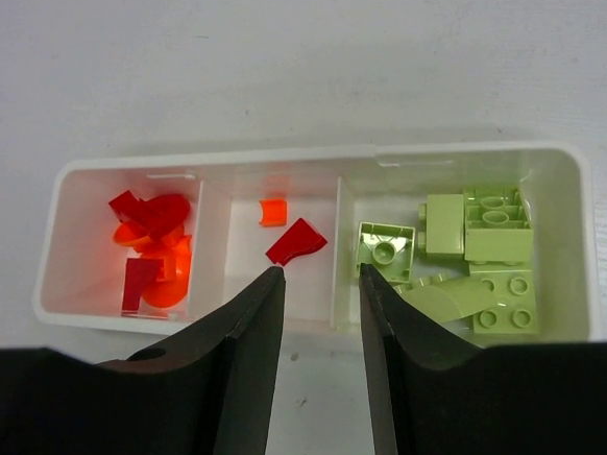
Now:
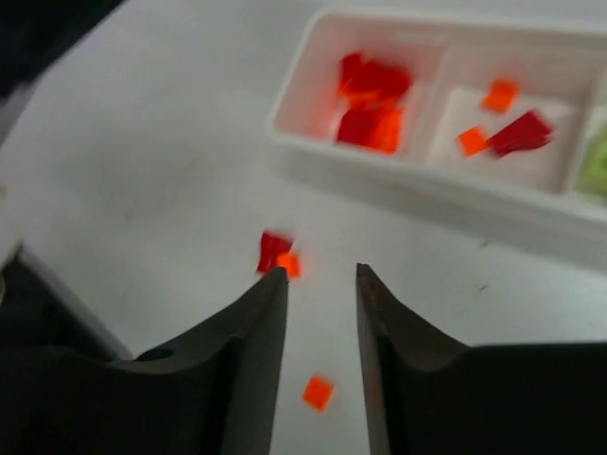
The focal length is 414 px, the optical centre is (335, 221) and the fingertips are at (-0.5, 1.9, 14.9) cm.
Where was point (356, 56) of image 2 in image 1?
[127, 196]
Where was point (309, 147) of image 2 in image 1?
[92, 321]
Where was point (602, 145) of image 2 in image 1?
[358, 247]
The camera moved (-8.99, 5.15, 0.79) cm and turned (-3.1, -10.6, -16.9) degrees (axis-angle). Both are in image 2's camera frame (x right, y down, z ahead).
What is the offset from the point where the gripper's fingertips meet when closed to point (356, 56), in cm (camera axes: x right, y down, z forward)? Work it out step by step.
Match in image 1: (127, 196)
Lens distortion: small
Corrected for the turn = (127, 196) rotated by (3.1, 10.6, 16.9) degrees = (231, 131)
Parallax in x = 231 - 356 = -125 px
Pixels from centre = 231 - 335 = -104 px
Depth = (focal length * move right - pixels from centre * move ahead) / parallax = (414 * (-8.99) - (-104) * 0.79) / (-125) = (-3721.86 - (-82.16)) / (-125) = -3639.7 / (-125) = 29.1 cm
Right of the camera = (x - centre x) * depth / focal length = (356 - 335) * 29.1 / 414 = 1.5 cm
Down from the camera = (y - centre y) * depth / focal length = (56 - 221) * 29.1 / 414 = -11.6 cm
From the fingertips = (right, down, depth) - fingertips = (1.5, -11.6, 29.1) - (-0.5, 1.9, 14.9) = (2.0, -13.5, 14.2) cm
Would the fingertips close on that exact spot? no
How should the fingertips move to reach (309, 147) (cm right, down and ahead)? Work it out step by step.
Match in image 1: (92, 321)
Lens distortion: small
Corrected for the turn = (92, 321) rotated by (3.1, 10.6, 16.9) degrees = (173, 233)
Parallax in x = 173 - 309 = -136 px
Pixels from centre = 173 - 335 = -162 px
Depth = (focal length * move right - pixels from centre * move ahead) / parallax = (414 * (-8.99) - (-162) * 0.79) / (-136) = (-3721.86 - (-127.98)) / (-136) = -3593.88 / (-136) = 26.4 cm
Right of the camera = (x - centre x) * depth / focal length = (309 - 335) * 26.4 / 414 = -1.7 cm
Down from the camera = (y - centre y) * depth / focal length = (147 - 221) * 26.4 / 414 = -4.7 cm
From the fingertips = (right, down, depth) - fingertips = (-1.7, -4.7, 26.4) - (-0.5, 1.9, 14.9) = (-1.2, -6.6, 11.5) cm
Would the fingertips close on that exact spot? no
